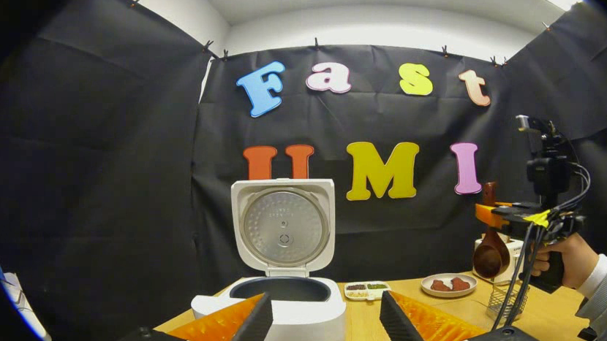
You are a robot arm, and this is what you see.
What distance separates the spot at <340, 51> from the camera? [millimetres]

Close to 1185 mm.

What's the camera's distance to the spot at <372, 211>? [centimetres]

The camera is 102.2 cm from the spot at <372, 211>.

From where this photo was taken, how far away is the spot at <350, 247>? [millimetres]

992 mm or so.

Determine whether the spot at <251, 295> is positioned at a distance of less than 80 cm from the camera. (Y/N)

Y

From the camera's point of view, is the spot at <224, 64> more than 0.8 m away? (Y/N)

Y

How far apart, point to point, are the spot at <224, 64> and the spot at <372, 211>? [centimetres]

Looks like 128.1 cm.

